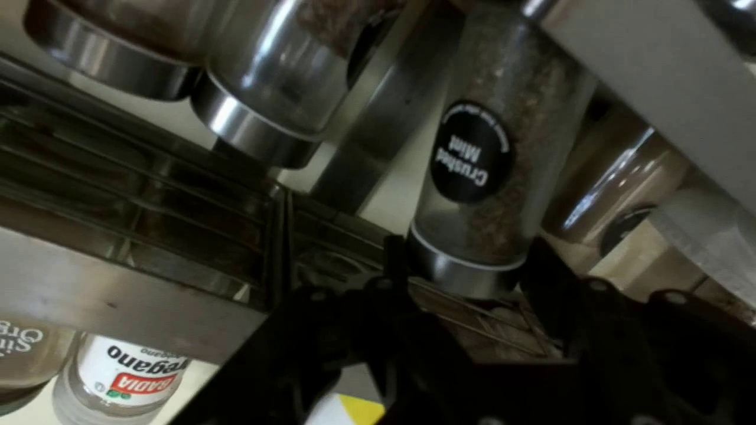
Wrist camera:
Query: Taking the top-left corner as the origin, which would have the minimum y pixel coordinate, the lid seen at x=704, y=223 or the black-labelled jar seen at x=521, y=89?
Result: the black-labelled jar
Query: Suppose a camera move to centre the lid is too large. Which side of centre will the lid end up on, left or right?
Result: left
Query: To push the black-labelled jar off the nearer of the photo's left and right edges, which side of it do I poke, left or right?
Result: left
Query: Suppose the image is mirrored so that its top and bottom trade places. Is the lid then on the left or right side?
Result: right
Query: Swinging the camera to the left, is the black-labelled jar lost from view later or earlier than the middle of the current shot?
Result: earlier
